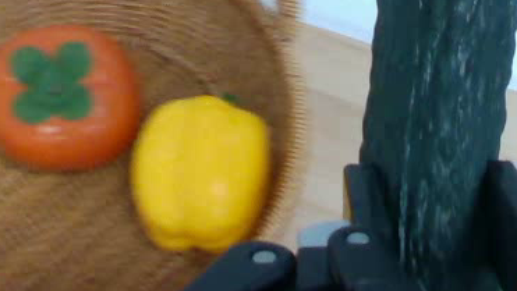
How wide is the yellow bell pepper at (201,170), so I know how far to open the claw? Answer in a sentence. I'd estimate 75 mm.
As seen in the photo, which lies farther from the camera: the long dark green cucumber at (456,32) or the orange persimmon at (60,99)? Answer in a sentence. My answer is the orange persimmon.
